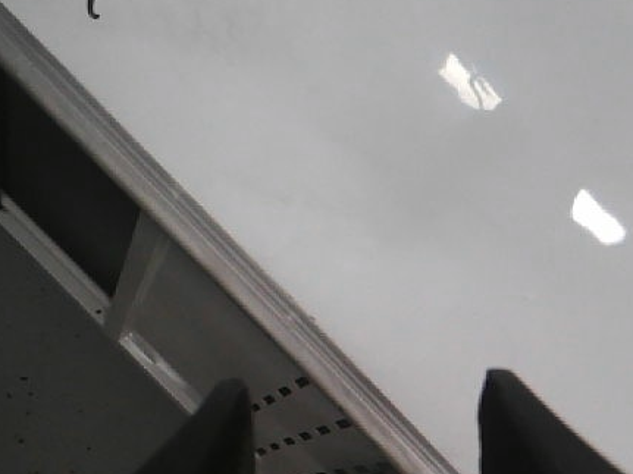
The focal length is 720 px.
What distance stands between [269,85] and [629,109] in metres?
0.14

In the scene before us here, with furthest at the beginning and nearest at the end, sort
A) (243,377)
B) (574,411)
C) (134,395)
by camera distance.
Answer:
(134,395)
(243,377)
(574,411)

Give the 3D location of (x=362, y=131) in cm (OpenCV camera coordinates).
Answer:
(1.8, -4.3, 28.8)

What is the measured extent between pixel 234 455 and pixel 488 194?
205 millimetres

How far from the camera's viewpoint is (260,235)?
316 millimetres

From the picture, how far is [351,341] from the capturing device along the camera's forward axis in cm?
31.6

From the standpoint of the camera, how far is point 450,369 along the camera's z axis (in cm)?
30.5

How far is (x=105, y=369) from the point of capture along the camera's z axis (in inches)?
43.31

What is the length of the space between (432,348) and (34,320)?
91.4cm

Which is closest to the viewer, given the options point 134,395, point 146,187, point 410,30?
point 410,30

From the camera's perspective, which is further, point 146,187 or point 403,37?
point 146,187

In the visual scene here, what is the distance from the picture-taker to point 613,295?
27.4 centimetres

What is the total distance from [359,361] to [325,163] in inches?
3.52

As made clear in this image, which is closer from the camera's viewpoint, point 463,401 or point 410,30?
point 410,30

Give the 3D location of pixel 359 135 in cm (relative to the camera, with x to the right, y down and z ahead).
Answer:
(1.7, -4.1, 28.9)

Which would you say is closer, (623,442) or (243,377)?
(623,442)

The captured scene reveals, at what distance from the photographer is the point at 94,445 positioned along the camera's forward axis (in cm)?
106.1

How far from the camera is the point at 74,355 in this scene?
3.585ft

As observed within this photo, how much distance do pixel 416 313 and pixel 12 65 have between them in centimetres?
20.3

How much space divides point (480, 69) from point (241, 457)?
205mm

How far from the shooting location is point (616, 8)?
0.805 feet

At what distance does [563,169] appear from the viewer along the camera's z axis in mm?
267

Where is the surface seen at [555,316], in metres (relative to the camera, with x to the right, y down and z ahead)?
(0.096, 0.032, 0.284)
